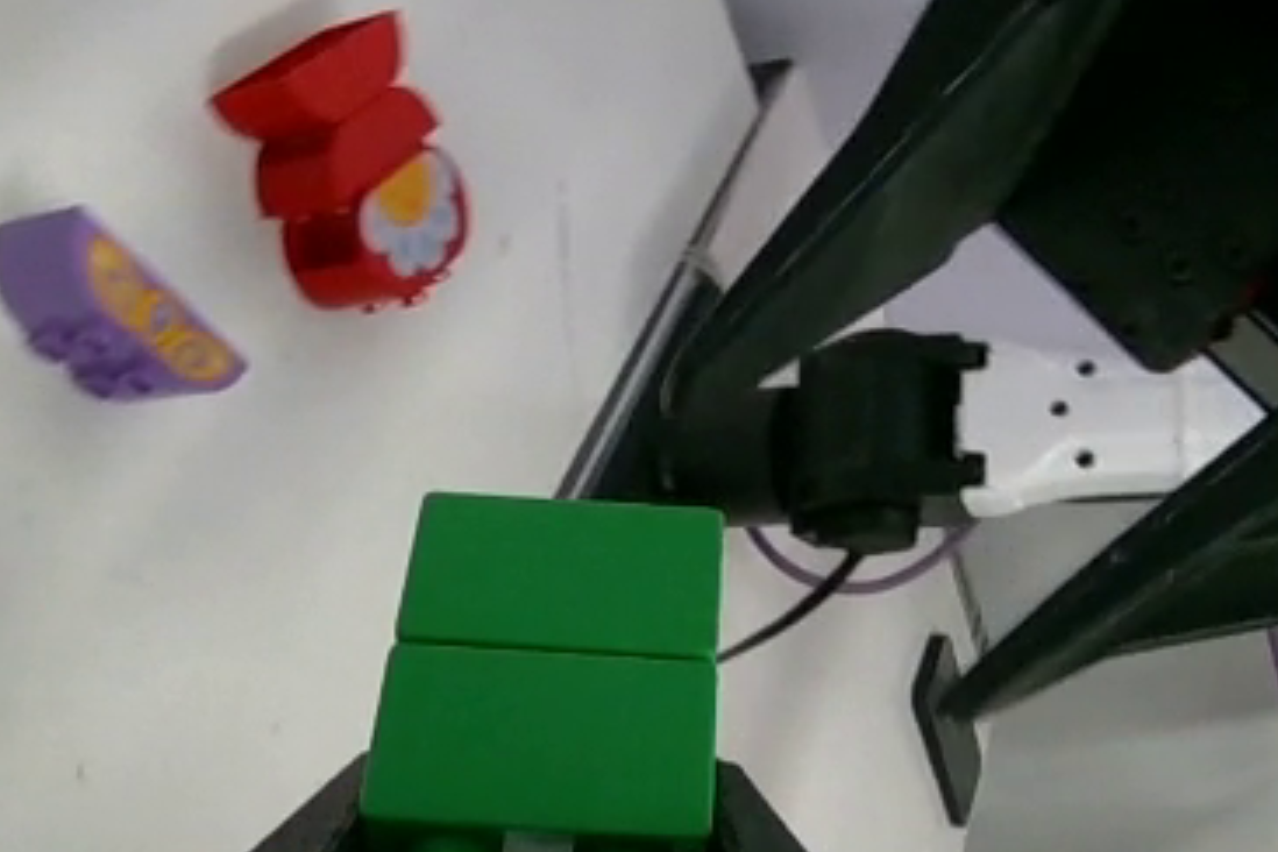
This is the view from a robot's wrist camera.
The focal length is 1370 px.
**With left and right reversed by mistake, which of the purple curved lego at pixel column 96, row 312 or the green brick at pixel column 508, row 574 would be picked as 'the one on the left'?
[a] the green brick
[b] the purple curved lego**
a

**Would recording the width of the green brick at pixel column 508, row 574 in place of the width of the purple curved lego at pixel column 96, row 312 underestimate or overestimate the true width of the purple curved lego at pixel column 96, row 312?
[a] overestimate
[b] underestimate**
b

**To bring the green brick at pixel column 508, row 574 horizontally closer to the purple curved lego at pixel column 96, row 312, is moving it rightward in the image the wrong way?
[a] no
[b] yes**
b

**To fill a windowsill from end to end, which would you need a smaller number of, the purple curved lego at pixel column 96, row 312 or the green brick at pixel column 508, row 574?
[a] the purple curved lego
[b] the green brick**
a

